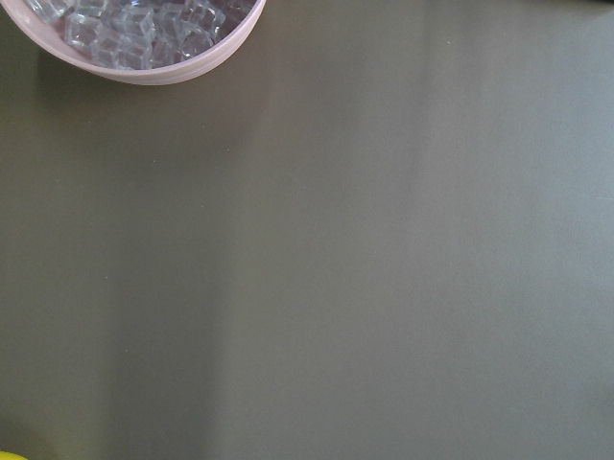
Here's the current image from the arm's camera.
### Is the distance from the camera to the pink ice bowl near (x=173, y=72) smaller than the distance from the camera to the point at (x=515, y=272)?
yes

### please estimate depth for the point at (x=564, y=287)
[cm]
39.9 centimeters

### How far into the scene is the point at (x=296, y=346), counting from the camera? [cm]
38.6 centimeters

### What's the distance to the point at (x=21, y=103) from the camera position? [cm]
38.4 centimeters

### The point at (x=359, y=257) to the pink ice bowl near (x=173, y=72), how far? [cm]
21.0 centimeters

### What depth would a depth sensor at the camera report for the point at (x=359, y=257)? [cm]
39.2 centimeters

